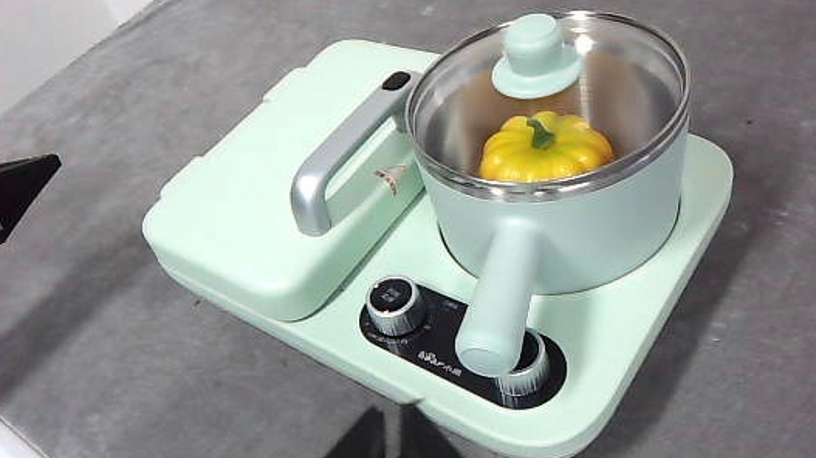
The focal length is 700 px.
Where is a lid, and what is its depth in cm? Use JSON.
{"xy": [550, 85], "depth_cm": 37.5}
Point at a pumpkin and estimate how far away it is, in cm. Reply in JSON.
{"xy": [547, 149], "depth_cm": 41.9}
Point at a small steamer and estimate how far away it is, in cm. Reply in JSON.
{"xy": [562, 211], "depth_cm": 36.1}
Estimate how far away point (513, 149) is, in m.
0.427
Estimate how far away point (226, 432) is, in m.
0.476
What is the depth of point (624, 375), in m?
0.373
